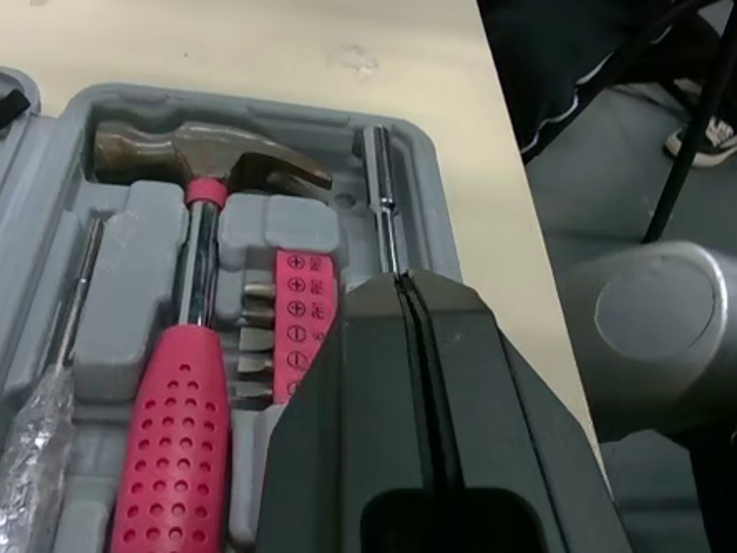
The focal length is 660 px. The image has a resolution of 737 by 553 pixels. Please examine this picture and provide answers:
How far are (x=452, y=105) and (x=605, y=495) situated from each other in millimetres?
212

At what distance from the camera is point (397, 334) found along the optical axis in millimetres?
75

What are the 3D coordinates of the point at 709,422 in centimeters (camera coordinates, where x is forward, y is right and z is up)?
(31.2, 15.9, -6.8)

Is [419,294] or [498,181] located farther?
[498,181]

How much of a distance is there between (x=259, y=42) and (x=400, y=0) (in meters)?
0.080

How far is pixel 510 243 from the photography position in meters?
0.212

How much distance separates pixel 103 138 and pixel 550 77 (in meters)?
0.815

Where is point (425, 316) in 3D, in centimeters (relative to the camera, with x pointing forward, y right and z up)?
(7.8, 0.7, -0.5)

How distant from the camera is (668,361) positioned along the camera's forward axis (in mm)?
305

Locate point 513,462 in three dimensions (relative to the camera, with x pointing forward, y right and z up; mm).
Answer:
(62, 13, -17)

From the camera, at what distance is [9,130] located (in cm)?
18.4

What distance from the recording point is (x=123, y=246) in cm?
16.8

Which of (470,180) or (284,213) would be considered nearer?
(284,213)

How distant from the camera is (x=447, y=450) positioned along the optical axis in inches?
2.48

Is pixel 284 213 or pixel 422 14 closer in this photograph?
pixel 284 213

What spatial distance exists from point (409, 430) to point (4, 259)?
134 mm

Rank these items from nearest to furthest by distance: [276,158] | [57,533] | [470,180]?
1. [57,533]
2. [276,158]
3. [470,180]

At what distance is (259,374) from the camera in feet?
0.527

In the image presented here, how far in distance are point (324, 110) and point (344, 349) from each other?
0.155m

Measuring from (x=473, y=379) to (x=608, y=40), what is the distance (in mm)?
957

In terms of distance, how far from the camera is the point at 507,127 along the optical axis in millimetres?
252

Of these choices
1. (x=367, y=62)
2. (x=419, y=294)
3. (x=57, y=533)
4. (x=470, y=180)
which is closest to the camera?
(x=419, y=294)

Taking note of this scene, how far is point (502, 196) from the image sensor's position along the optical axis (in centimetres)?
22.5
